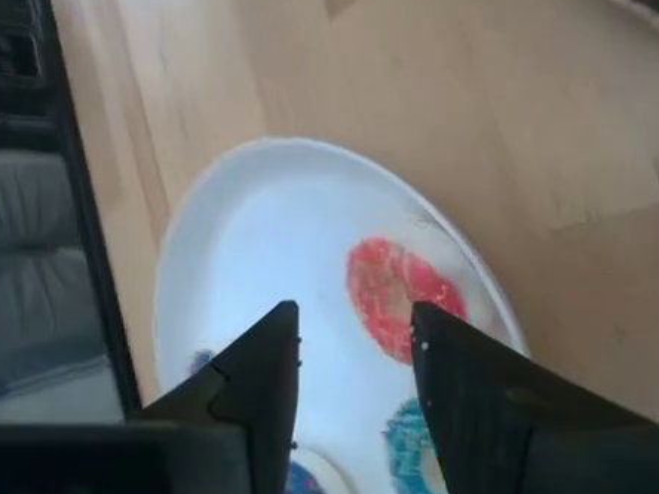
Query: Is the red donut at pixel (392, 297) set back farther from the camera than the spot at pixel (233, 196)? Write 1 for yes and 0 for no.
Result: 0
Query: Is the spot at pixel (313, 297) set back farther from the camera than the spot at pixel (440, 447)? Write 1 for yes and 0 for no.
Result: 1
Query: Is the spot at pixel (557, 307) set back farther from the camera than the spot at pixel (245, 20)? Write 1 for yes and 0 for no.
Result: 0
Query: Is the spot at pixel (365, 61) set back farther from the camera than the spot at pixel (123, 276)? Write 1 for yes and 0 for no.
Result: 0
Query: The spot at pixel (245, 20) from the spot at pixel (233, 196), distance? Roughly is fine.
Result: 8 cm
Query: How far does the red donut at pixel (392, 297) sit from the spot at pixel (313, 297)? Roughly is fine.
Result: 4 cm
